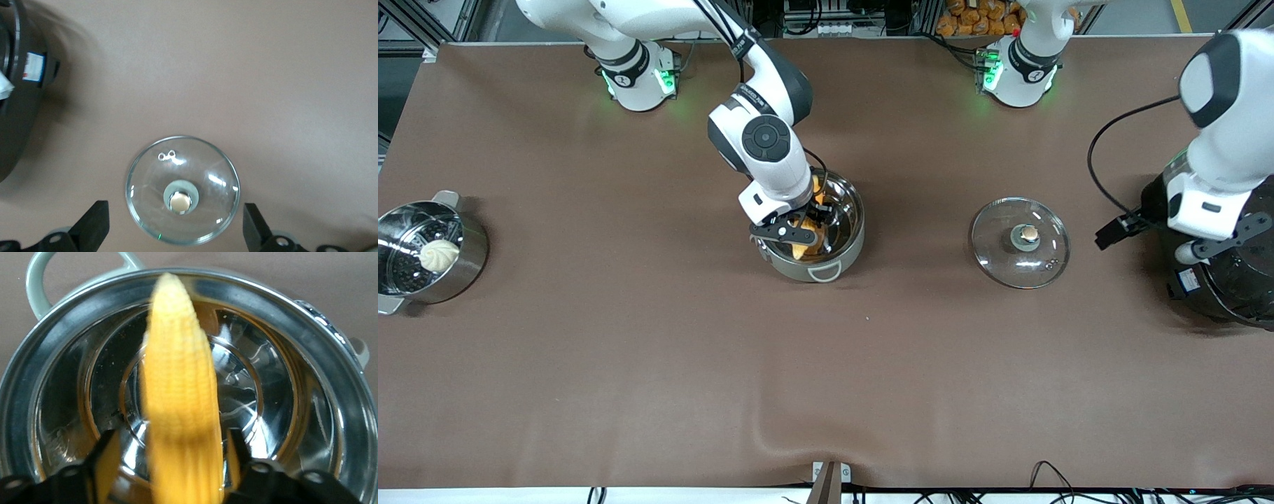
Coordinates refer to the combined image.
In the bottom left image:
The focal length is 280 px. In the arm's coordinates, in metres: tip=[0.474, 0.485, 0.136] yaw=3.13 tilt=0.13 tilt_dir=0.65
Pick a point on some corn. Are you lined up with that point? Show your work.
Corn: at (181, 400)
Where the gripper would land: (176, 430)
Error right in the image ~ 0.004 m
Error up in the image ~ 0.020 m
Image right, in the arm's axes = (cos(yaw), sin(yaw)) = (cos(3.13), sin(3.13)) = (-1.000, 0.012)
Image up, in the arm's axes = (-sin(yaw), cos(yaw)) = (-0.012, -1.000)
Move = error right * image right + error up * image up = 0.004 * (-1.000, 0.012) + 0.020 * (-0.012, -1.000) = (-0.004, -0.020) m
Target = tip + move = (0.474, 0.485) + (-0.004, -0.020) = (0.470, 0.465) m
Length of the move = sqrt((-0.004)**2 + (-0.020)**2) = 0.02040 m
Lined up (within 0.02 m)? 0.02040 >= 0.02, so no
